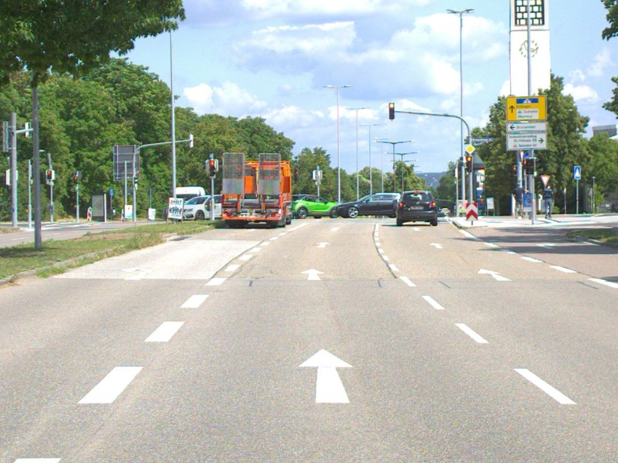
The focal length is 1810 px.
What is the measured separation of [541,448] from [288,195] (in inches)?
2569

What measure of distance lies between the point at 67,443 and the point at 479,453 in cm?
251

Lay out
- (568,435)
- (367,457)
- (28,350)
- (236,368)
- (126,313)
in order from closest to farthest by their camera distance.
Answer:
(367,457) < (568,435) < (236,368) < (28,350) < (126,313)

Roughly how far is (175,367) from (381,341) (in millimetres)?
3547

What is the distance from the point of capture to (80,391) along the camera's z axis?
14168mm

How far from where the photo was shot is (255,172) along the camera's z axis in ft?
251

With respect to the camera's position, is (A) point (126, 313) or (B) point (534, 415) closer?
(B) point (534, 415)

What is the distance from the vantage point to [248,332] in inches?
809

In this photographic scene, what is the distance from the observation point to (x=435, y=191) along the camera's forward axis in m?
77.2

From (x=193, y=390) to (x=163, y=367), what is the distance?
2039 millimetres

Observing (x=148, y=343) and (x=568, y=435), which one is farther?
(x=148, y=343)

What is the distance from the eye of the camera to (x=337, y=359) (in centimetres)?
1703

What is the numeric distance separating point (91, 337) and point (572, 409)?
7730 millimetres

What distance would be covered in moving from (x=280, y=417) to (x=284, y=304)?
510 inches

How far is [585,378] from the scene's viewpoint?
15.6 metres

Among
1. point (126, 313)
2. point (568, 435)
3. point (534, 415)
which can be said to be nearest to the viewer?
point (568, 435)

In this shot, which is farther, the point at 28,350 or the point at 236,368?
the point at 28,350

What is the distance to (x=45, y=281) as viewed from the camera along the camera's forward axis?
32.0 m

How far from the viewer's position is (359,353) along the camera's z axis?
17.8 m

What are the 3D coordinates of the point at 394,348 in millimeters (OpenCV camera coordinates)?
(873, 1186, 18550)

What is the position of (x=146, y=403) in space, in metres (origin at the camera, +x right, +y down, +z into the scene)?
(-1.20, 1.27, 13.41)

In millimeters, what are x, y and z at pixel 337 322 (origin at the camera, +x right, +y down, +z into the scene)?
(348, 1099, 22099)

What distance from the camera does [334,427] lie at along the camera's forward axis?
11921mm
